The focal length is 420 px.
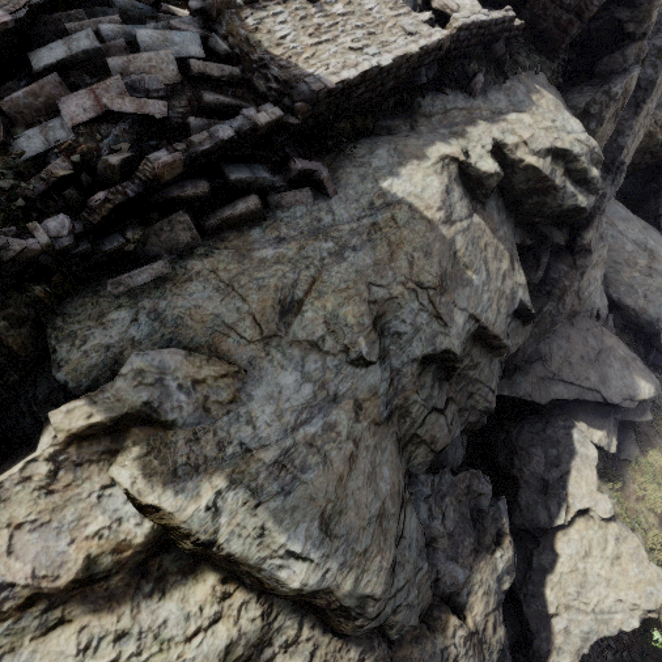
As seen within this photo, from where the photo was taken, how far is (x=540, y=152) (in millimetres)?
7900

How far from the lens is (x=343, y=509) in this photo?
13.8 ft

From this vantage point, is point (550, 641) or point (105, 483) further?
point (550, 641)

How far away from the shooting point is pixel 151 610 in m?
3.74

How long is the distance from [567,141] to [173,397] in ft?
28.8

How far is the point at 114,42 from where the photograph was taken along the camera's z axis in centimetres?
430

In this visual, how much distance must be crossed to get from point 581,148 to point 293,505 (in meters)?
8.79

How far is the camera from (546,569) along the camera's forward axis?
29.9ft

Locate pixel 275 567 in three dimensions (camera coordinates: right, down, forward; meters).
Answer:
(-0.50, 2.09, 3.83)

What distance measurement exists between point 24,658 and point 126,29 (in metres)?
6.20

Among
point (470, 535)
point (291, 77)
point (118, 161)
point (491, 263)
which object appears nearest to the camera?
point (118, 161)

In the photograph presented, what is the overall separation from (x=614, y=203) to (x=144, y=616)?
2162 cm

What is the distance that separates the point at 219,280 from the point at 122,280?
3.11 ft

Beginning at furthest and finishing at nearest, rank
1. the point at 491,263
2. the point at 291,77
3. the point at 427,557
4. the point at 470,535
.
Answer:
the point at 491,263 > the point at 470,535 > the point at 427,557 > the point at 291,77

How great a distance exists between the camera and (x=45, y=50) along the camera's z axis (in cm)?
422

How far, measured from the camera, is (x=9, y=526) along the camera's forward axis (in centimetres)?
319

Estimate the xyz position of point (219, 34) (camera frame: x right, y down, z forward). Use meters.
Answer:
(-1.43, -3.79, 5.08)

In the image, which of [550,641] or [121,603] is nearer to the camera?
[121,603]

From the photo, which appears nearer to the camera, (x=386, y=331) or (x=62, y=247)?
(x=62, y=247)

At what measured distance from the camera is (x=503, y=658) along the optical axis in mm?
6656

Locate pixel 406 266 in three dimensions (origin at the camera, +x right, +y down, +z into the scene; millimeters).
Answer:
(970, -862, 5472)

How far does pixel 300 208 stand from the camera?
5.19 m

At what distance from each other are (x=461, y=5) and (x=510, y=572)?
32.1ft
